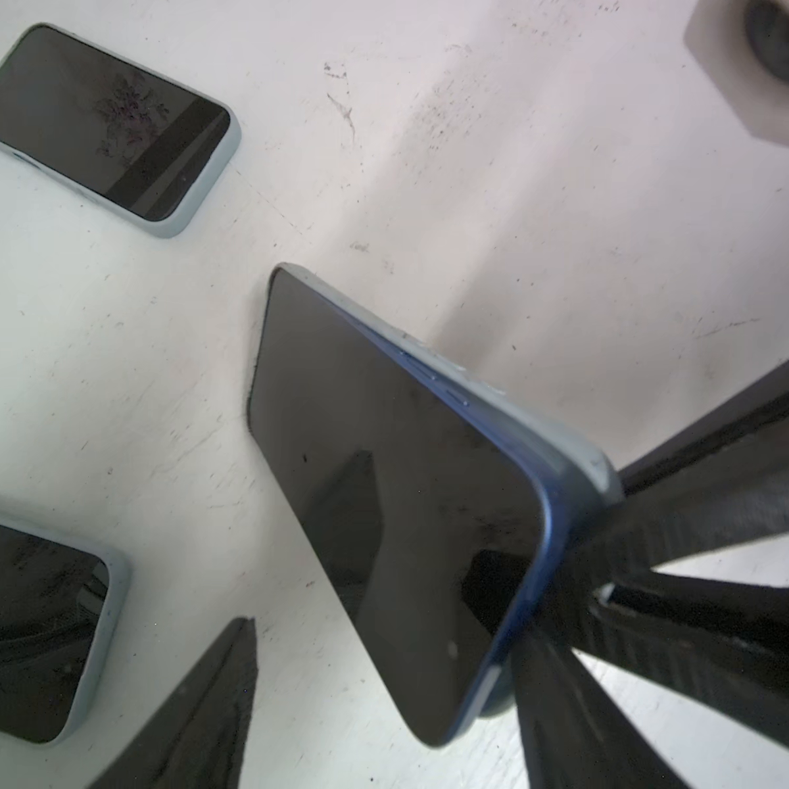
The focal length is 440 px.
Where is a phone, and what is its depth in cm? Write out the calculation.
Pixel: (126, 135)
Edge pixels: (69, 186), (136, 65)
Size in the image = sqrt((136 - 69)**2 + (186 - 65)**2) = 138 px
Actual size ~ 7.3 cm
Depth = focal length * actual size / size in the image = 440 * 7.3 / 138 = 23.3 cm
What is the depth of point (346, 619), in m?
0.188
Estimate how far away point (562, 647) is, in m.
0.080
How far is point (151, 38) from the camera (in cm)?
25.9
